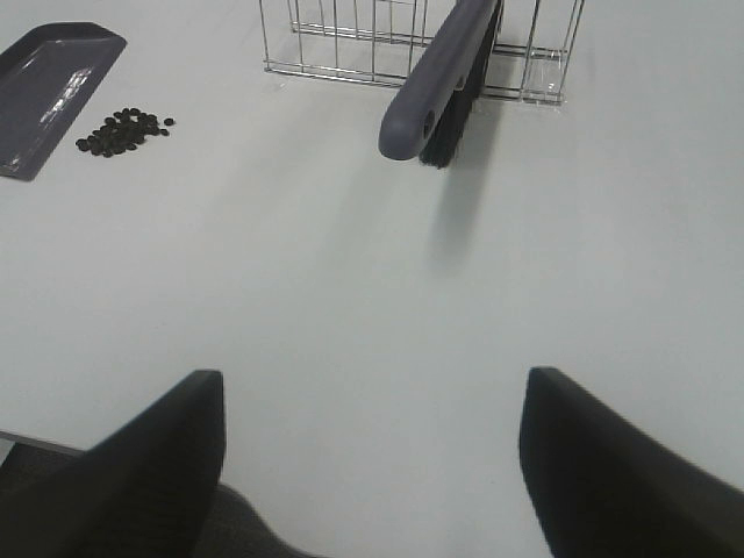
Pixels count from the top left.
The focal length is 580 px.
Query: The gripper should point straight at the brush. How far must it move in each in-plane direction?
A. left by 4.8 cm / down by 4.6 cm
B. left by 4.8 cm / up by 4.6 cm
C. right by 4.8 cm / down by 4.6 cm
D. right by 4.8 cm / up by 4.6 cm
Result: D. right by 4.8 cm / up by 4.6 cm
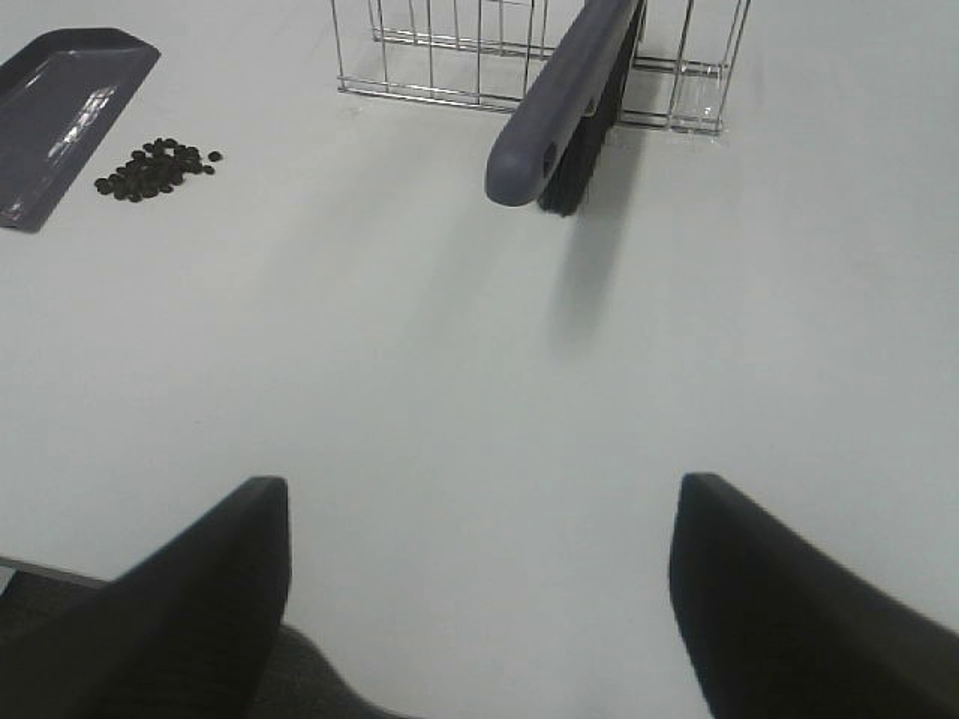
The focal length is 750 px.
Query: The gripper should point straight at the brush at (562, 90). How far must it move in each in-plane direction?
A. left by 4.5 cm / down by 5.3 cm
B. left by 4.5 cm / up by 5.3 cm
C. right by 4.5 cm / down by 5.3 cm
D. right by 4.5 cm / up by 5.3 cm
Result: D. right by 4.5 cm / up by 5.3 cm
